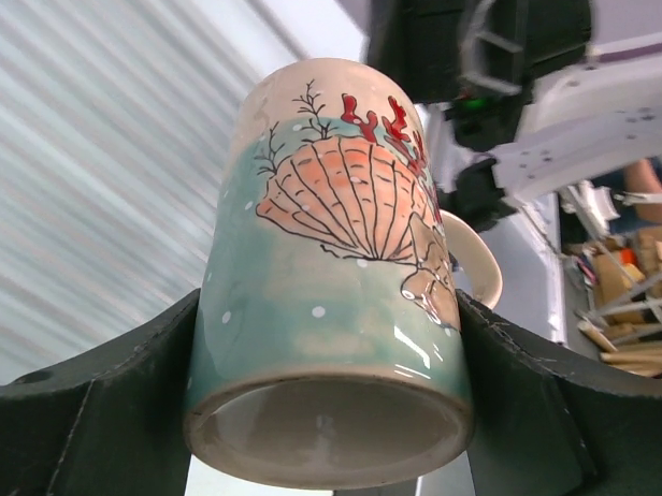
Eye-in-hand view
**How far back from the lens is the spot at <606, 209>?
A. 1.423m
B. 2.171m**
A. 1.423m

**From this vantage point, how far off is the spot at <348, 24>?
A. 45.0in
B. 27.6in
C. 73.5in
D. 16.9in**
B. 27.6in

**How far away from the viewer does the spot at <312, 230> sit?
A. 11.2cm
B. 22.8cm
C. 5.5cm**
A. 11.2cm

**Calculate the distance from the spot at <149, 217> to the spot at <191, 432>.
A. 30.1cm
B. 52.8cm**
A. 30.1cm

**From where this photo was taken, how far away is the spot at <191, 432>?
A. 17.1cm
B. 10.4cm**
B. 10.4cm

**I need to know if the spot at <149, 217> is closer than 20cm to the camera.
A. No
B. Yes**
A. No

